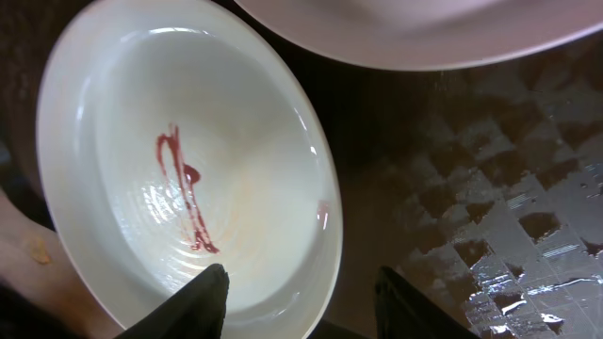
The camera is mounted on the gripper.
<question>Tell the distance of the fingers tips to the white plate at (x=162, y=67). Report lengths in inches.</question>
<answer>The white plate at (x=162, y=67) is located 4.7 in from the end effector's fingertips.</answer>
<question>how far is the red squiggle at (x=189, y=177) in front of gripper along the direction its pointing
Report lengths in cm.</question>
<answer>Along the gripper's pointing direction, the red squiggle at (x=189, y=177) lies ahead of the fingertips by 7.0 cm.</answer>
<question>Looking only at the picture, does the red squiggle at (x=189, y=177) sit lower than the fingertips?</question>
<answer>No.</answer>
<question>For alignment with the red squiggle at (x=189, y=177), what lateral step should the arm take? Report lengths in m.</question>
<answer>Relative to the jaws, the side-to-side position of the red squiggle at (x=189, y=177) is 0.057 m to the left.</answer>
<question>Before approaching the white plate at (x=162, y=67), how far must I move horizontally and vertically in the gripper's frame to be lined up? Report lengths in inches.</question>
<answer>Aligning the claw with the white plate at (x=162, y=67) in the gripper's own frame takes 2.6 in to the left and 2.1 in up.</answer>
